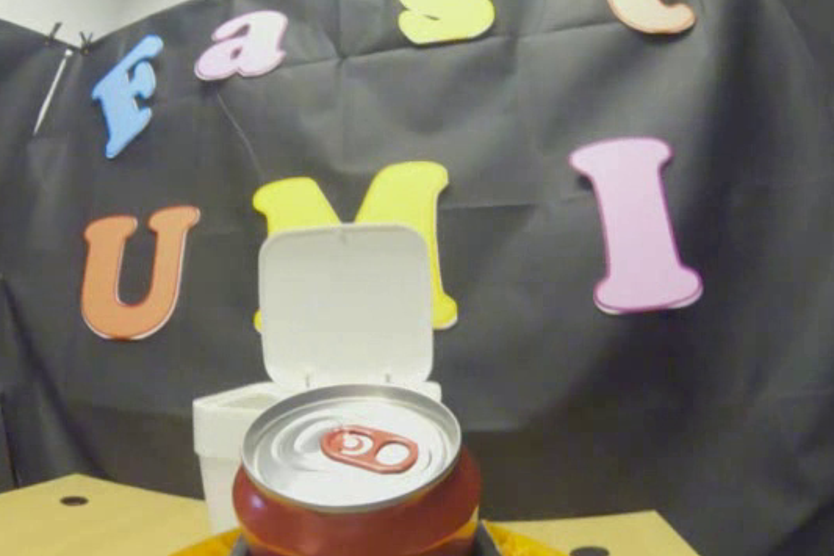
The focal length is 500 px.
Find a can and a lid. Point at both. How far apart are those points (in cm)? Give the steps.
Can: at (357, 480), depth ~ 10.6 cm
Lid: at (343, 273), depth ~ 54.3 cm
Offset in the image plane ~ 9.3 cm
Depth offset = 54.3 - 10.6 = 43.7 cm
Distance = sqrt(offset in the image plane**2 + depth offset**2) = sqrt(9.3**2 + 43.7**2) = 44.7 cm
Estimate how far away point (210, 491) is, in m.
0.372
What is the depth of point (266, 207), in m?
0.877
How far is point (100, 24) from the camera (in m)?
1.314
